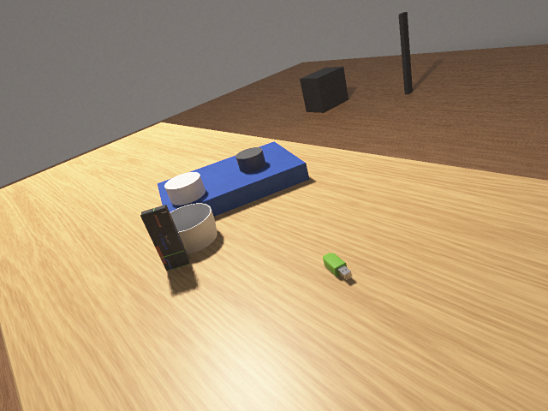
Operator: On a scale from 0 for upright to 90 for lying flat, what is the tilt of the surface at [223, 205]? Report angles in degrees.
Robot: 0
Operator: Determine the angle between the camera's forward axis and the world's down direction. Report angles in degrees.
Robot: 62
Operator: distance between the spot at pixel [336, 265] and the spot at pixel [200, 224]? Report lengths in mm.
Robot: 180
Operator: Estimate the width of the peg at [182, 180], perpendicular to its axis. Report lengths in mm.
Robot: 53
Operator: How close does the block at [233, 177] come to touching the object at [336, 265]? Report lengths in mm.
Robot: 193
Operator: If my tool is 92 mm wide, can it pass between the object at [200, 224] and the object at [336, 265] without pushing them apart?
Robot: Yes
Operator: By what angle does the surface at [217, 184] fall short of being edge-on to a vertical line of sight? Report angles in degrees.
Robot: 90
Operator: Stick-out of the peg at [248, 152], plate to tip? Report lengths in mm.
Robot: 24
